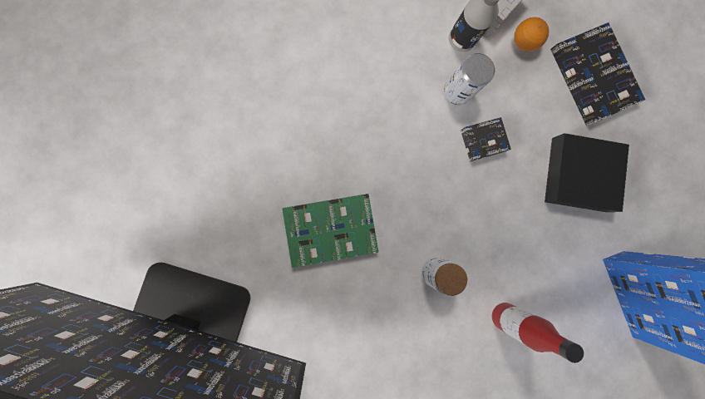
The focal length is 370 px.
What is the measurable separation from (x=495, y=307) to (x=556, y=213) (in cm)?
25.4

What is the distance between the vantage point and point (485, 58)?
0.715 m

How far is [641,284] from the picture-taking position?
0.742 metres

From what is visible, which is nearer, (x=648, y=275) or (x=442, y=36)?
(x=648, y=275)

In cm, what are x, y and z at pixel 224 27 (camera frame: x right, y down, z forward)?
(-28.1, -37.9, 81.3)

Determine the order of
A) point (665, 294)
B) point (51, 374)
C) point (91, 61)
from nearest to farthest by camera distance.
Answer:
point (51, 374) < point (665, 294) < point (91, 61)

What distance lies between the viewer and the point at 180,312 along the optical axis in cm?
75.8

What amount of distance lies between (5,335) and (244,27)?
2.249 feet

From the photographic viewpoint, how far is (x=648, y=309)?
2.452 ft

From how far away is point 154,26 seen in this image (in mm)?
804

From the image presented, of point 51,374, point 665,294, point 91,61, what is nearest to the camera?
point 51,374

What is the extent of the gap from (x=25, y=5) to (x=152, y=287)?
2.181 ft

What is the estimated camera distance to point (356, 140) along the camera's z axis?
81.3 cm

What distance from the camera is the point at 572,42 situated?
830 mm

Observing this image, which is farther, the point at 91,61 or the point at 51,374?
the point at 91,61

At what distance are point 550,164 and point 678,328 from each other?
387 millimetres

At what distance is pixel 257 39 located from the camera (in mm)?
815

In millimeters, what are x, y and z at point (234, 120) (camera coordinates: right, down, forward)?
(-255, -171, 800)

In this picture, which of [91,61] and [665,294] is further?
[91,61]

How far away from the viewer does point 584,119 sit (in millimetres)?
845

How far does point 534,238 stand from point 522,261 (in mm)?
57

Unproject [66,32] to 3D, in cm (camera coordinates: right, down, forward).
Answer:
(-61.5, -36.0, 79.2)

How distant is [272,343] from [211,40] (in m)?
0.668
